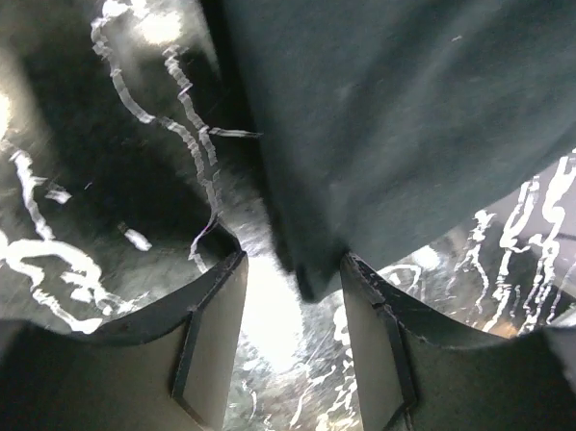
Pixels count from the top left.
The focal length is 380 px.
If I'm looking through this camera, how far away is pixel x=320, y=274?
1. 39.6 cm
2. 11.0 cm
3. 16.9 cm
4. 25.8 cm

3

What's the depth to pixel x=67, y=309?
1. 12.9 cm
2. 26.9 cm

1

Need to know if pixel x=180, y=361 is further from the camera than pixel x=523, y=274.
1. Yes
2. No

2

Which has the larger distance to the camera, pixel x=71, y=182 or pixel x=514, y=301?
1. pixel x=514, y=301
2. pixel x=71, y=182

1

